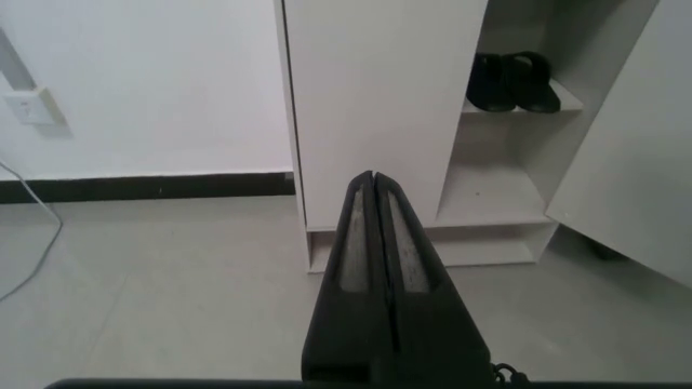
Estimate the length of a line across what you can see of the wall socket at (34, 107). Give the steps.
Real span ~ 6.9 cm
Edge pixels: (32, 90), (36, 124)
Span in the image = sqrt((36 - 32)**2 + (124 - 90)**2) = 34 px
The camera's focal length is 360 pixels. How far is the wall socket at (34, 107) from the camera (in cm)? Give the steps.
Depth = focal length * real span / span in the image = 360 * 6.9 / 34 = 73.1 cm
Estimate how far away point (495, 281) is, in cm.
71.4
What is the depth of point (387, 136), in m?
0.503
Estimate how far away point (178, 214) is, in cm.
83.4
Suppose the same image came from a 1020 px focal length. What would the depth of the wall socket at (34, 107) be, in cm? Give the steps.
Depth = focal length * real span / span in the image = 1020 * 6.9 / 34 = 207.0 cm
